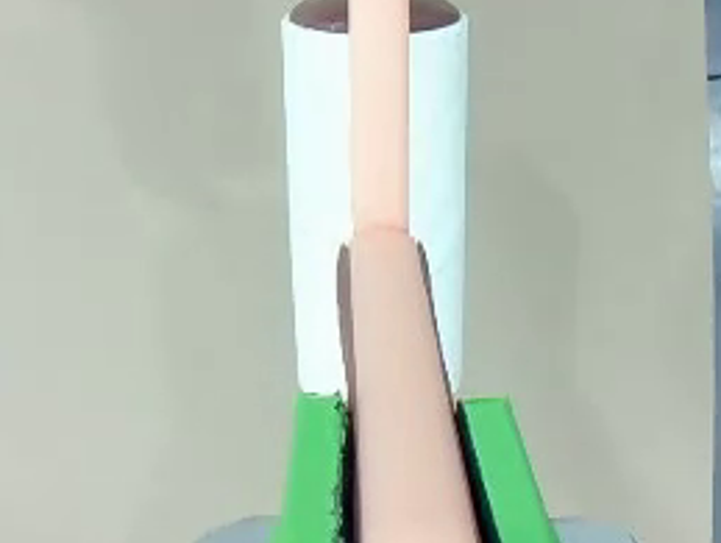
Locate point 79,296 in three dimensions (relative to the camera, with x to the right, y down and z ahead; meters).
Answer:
(-0.110, 0.011, 0.387)

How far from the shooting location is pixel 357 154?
192 millimetres

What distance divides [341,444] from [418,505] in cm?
1.8

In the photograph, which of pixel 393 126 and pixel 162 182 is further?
pixel 162 182

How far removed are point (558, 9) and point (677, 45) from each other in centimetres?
4.7

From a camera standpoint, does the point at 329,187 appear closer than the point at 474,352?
Yes

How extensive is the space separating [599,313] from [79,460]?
0.729ft

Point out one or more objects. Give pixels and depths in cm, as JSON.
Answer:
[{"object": "roller", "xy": [377, 157], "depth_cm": 19.1}]

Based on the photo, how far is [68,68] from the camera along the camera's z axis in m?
0.358

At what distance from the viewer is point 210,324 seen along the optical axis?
38.9 centimetres

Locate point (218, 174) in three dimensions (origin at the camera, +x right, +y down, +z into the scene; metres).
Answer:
(-0.053, -0.035, 0.370)

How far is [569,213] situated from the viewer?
37.1 centimetres

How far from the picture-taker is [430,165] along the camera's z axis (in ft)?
0.676

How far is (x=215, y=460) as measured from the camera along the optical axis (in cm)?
40.9

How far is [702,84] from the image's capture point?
1.166ft

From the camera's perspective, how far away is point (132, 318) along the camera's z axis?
38.9 centimetres

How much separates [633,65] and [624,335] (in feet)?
0.348

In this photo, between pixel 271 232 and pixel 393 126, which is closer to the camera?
pixel 393 126
